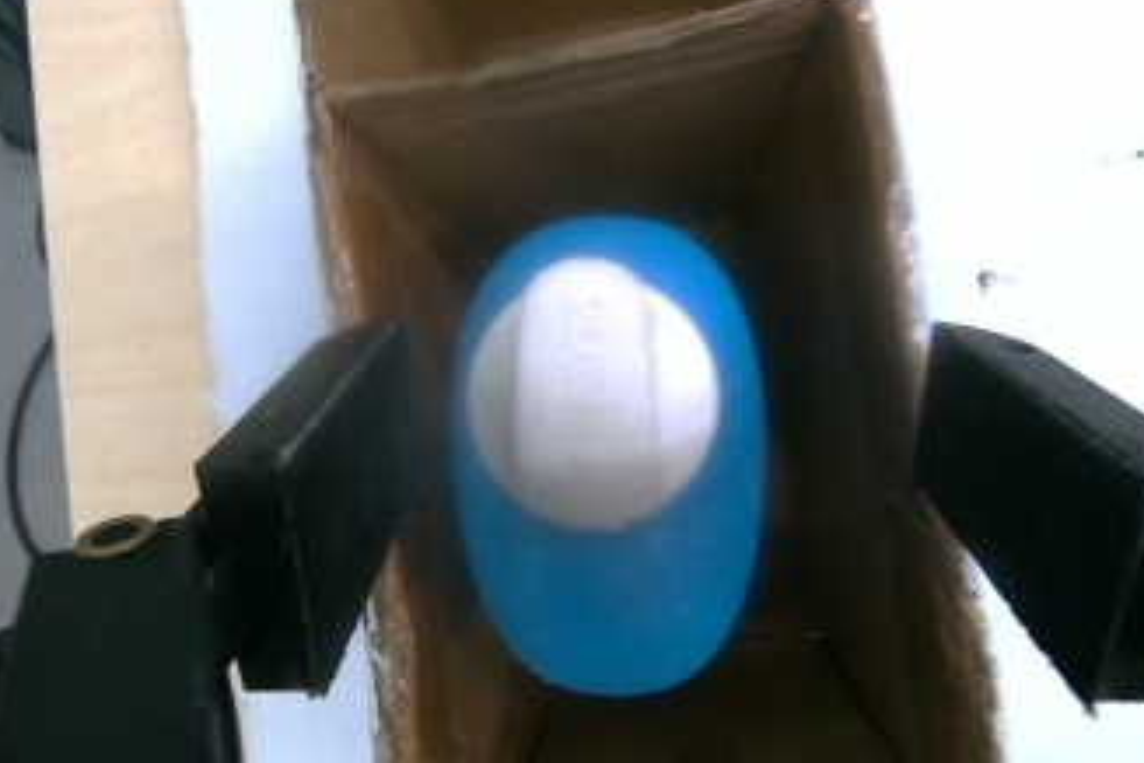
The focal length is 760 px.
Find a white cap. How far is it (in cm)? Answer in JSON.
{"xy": [603, 463], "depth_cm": 9.1}
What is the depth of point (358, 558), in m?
0.086
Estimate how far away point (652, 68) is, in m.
0.143
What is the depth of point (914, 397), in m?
0.108
